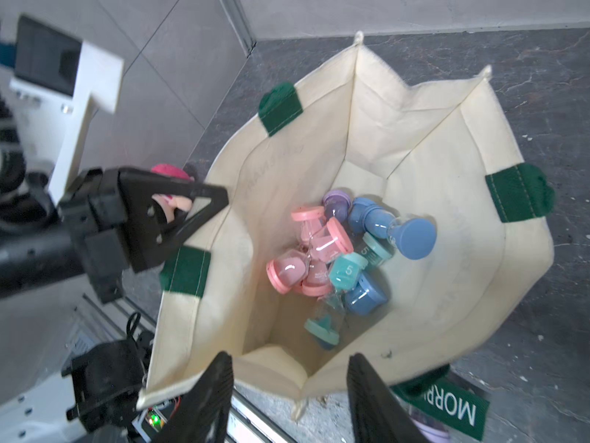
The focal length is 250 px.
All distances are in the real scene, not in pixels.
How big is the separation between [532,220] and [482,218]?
0.124ft

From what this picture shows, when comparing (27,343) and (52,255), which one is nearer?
(52,255)

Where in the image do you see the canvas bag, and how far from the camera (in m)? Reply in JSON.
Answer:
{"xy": [410, 127], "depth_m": 0.237}

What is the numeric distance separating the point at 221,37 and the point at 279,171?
0.614 metres

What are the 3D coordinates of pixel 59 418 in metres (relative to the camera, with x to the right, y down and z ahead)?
(-0.268, 0.209, 0.279)

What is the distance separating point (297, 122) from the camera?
23.4 cm

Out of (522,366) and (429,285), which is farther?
(522,366)

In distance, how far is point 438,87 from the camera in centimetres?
19.5

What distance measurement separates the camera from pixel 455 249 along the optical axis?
23.8 centimetres

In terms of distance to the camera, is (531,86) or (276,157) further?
(531,86)

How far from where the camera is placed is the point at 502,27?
1.482 feet

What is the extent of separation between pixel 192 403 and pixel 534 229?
229 mm

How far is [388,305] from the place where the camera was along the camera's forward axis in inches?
11.56

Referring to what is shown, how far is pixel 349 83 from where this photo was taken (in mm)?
225

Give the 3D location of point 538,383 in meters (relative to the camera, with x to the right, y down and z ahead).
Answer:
(0.266, 0.165, 0.272)

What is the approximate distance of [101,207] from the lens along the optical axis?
0.490ft

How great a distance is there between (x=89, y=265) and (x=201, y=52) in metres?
0.672

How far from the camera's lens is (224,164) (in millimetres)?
215
